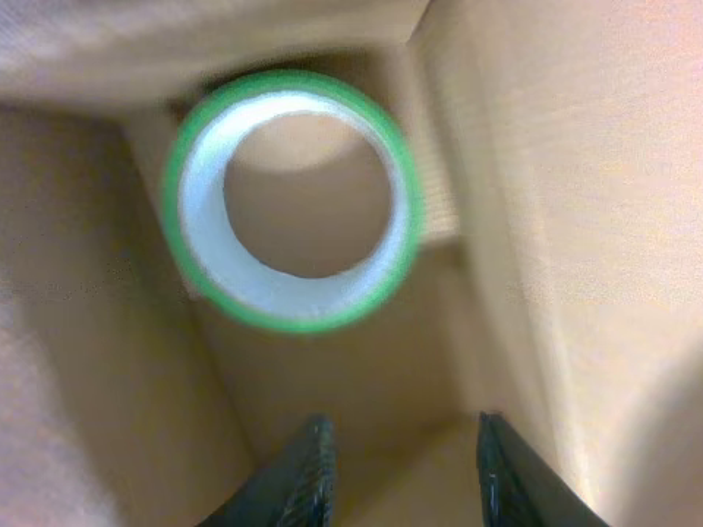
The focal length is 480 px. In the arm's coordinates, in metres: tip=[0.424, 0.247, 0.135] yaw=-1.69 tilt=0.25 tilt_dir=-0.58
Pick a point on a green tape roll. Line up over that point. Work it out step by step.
Green tape roll: pixel (276, 300)
Going straight down, the gripper lands at: (379, 290)
Error right in the picture ≈ -0.043 m
Error up in the picture ≈ -0.004 m
Picture right, in the arm's axes = (cos(yaw), sin(yaw)) = (cos(-1.69), sin(-1.69)) = (-0.119, -0.993)
Picture up, in the arm's axes = (-sin(yaw), cos(yaw)) = (0.993, -0.119)
Move = error right · picture right + error up · picture up = -0.043 · (-0.119, -0.993) + (-0.004) · (0.993, -0.119) = (0.001, 0.043) m
Target = tip + move = (0.424, 0.247) + (0.001, 0.043) = (0.425, 0.290) m
Length of the move = √(0.001² + 0.043²) = 0.043 m
Lined up to begin with (within 0.02 m)? 0.043 ≥ 0.02, so no
